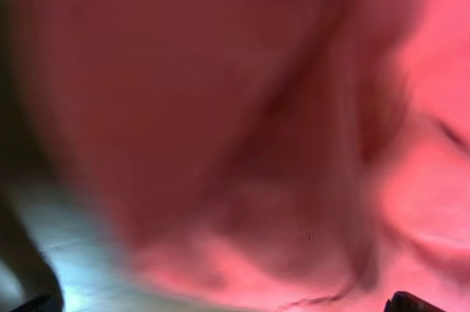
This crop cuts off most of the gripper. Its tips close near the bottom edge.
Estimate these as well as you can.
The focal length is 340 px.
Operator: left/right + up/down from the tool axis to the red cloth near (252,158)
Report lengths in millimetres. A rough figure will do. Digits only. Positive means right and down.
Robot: [10, -33]
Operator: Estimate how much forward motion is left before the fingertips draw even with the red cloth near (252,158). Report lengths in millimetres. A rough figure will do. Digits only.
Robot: 32
